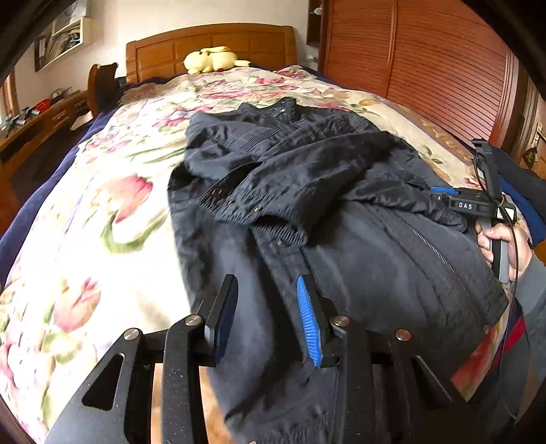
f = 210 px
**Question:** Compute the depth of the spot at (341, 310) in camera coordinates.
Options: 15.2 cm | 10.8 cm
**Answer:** 15.2 cm

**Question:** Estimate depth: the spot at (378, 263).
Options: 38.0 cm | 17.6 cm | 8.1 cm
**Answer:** 17.6 cm

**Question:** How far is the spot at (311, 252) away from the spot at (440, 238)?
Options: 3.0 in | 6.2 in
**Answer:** 6.2 in

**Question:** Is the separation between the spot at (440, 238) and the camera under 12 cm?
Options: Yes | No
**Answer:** No

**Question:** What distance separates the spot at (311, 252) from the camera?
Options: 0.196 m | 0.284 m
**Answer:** 0.196 m

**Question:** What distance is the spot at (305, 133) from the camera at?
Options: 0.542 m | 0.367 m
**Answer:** 0.367 m

